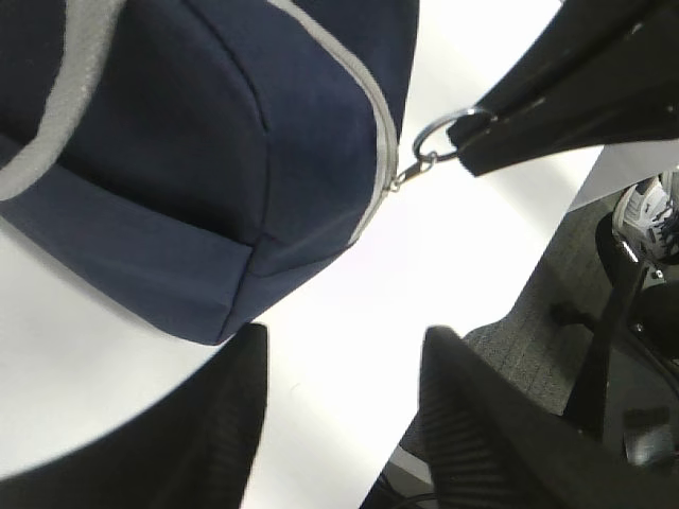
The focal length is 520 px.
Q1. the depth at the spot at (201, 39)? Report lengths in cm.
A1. 13.2

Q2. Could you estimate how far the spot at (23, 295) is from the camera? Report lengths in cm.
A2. 30.4

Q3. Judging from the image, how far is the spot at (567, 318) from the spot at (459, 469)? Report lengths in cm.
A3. 138.1

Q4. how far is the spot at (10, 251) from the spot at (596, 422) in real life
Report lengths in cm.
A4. 48.0

